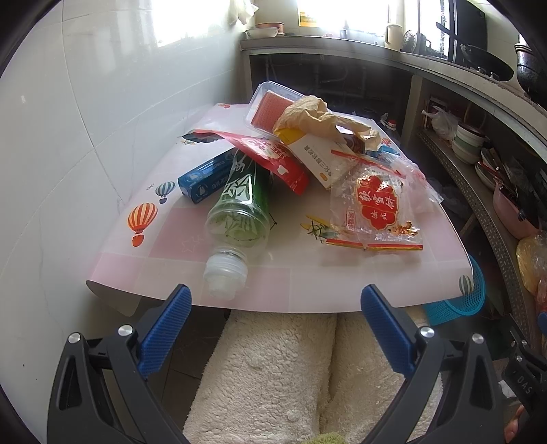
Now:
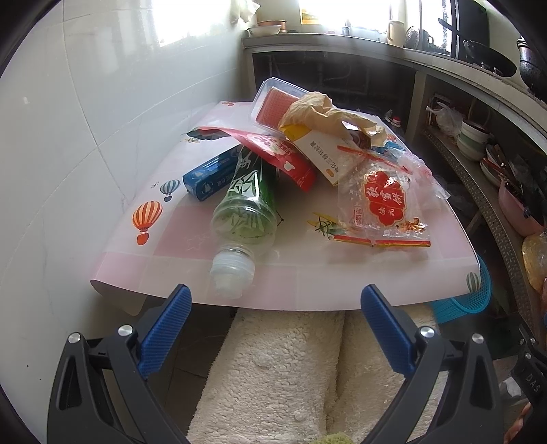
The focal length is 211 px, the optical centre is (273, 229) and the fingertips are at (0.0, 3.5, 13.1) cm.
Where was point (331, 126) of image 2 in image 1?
[325, 130]
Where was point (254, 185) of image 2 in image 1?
[248, 188]
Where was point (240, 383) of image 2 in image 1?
[233, 383]
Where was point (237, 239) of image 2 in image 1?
[230, 242]
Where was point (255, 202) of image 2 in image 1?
[248, 206]
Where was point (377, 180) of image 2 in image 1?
[370, 184]
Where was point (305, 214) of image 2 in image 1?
[298, 218]
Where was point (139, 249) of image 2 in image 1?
[135, 250]
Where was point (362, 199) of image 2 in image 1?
[354, 203]
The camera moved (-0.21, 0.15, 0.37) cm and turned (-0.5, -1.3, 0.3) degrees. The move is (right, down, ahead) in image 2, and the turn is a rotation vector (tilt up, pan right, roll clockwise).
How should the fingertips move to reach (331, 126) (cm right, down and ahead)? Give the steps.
Match in image 1: (325, 130)
Lens distortion: too large to triangulate
Estimated depth ≈ 26.3 cm
Right of the camera ≈ 8.2 cm
Down from the camera ≈ -14.5 cm
From the fingertips = (right, down, depth) - fingertips = (8.2, -14.5, 26.3) - (0.0, 3.5, 13.1) = (8.2, -18.0, 13.2) cm
If I closed now, would that point be between the fingertips? no
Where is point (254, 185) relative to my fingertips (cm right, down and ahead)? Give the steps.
Match in image 1: (248, 188)
Lens distortion: small
Without the rotation = (248, 188) rotated by (0.5, 1.3, -0.3) degrees = (253, 186)
Shift in x = 253 - 254 = -1 px, too small to triangulate
Estimated depth ≈ 22.6 cm
Right of the camera ≈ -2.0 cm
Down from the camera ≈ -4.9 cm
From the fingertips = (right, down, depth) - fingertips = (-2.0, -4.9, 22.6) - (0.0, 3.5, 13.1) = (-2.0, -8.4, 9.5) cm
If I closed now, would that point be between the fingertips? no
